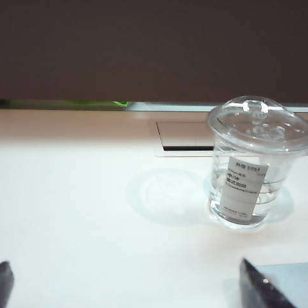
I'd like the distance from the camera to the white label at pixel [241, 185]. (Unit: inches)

That's 10.2 inches.

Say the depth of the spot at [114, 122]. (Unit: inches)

Maybe 18.7 inches.

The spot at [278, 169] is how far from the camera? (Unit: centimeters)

Maybe 24.3 centimeters.

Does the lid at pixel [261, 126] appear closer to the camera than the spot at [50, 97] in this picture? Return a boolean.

True

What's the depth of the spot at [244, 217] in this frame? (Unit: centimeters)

28.0 centimeters or so.

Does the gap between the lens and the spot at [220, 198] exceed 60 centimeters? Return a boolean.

False

